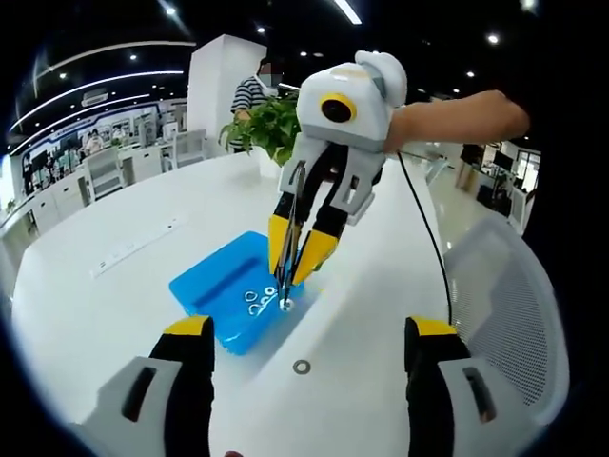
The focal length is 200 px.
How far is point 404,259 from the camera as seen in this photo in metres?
0.378

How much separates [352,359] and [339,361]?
16 millimetres

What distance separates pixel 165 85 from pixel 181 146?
3656mm

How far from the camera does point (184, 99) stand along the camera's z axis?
369.5 cm

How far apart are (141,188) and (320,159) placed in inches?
34.06

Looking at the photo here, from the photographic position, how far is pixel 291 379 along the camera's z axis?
0.567 ft

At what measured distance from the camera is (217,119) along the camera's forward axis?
2.491m

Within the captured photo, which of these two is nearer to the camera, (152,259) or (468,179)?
(152,259)

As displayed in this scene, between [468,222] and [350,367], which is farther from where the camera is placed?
[468,222]

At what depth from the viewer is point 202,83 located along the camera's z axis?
2.308 metres

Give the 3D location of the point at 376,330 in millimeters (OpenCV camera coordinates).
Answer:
(91, 136, 235)

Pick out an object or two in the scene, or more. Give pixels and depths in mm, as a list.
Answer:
- tweezers (290, 229): 159 mm

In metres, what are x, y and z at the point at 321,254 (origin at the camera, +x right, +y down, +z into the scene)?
(0.009, 0.019, 0.150)

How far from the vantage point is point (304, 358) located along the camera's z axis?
198 mm

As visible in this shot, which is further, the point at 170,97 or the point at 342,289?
the point at 170,97

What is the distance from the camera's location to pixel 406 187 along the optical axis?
2.847 feet

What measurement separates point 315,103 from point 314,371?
0.842 feet

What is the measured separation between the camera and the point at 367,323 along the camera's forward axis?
9.71 inches
